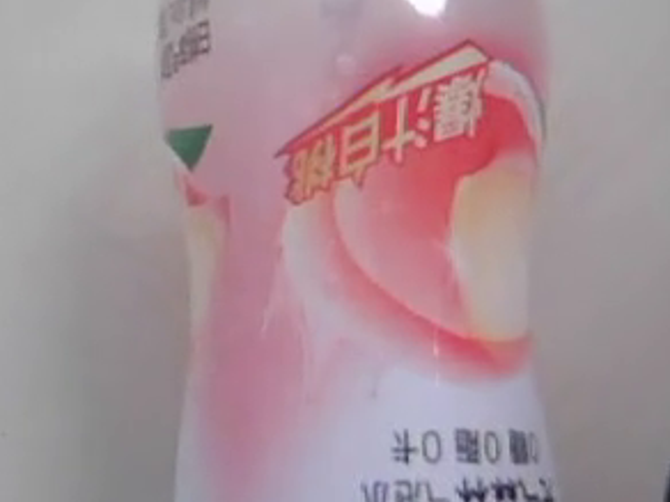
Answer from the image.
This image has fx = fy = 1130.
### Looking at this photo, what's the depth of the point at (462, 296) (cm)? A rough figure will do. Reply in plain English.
The camera sees the point at (462, 296) at a depth of 16 centimeters.

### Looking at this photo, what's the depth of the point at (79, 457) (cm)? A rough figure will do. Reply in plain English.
The camera sees the point at (79, 457) at a depth of 22 centimeters.

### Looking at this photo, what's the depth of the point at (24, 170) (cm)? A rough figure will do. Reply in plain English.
The camera sees the point at (24, 170) at a depth of 23 centimeters.

